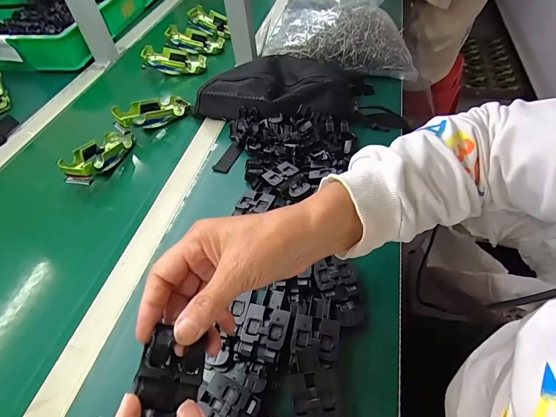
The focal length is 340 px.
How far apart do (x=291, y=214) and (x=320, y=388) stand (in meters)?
0.16

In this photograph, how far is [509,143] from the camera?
0.27 meters

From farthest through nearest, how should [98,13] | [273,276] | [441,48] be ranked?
[441,48]
[98,13]
[273,276]

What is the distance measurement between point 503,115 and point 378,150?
11.6 cm

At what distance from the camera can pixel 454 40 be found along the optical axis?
3.389ft

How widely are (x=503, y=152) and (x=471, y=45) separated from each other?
7.361ft

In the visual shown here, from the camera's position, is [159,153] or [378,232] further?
[159,153]

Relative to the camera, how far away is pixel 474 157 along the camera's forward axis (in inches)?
11.54

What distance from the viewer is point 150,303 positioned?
0.23 m

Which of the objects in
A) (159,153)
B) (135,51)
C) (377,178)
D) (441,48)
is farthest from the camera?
(441,48)

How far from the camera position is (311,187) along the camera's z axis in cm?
44.0

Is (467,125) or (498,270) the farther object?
(498,270)

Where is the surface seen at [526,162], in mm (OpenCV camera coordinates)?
(192, -35, 262)

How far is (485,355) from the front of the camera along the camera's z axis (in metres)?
0.37

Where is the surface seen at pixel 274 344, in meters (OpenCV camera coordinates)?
(-0.003, 0.129, 0.323)

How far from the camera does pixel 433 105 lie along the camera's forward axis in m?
1.21

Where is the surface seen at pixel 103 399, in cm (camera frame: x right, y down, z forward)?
(-17.7, 19.4, 34.5)

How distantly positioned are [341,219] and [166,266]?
0.438 feet

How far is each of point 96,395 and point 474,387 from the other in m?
0.39

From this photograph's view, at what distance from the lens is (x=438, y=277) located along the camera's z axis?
79.9 cm

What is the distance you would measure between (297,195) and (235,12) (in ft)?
1.38

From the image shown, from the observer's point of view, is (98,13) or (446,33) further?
(446,33)

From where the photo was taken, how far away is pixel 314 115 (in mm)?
554
